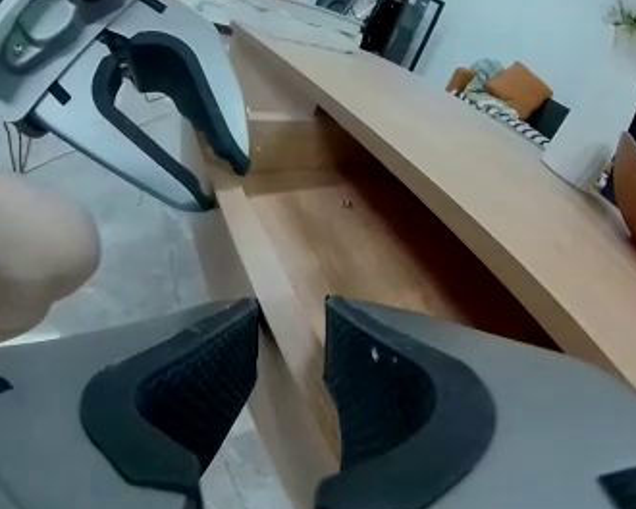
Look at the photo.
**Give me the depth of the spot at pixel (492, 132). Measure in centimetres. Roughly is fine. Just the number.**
38

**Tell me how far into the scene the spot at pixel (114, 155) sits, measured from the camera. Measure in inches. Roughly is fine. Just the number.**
4

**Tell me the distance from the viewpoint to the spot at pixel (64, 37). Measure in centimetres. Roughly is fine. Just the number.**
8

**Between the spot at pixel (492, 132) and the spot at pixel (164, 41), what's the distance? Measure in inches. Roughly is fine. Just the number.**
18

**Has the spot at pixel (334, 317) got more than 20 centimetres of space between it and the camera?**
No

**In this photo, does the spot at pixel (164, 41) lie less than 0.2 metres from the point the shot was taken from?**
Yes

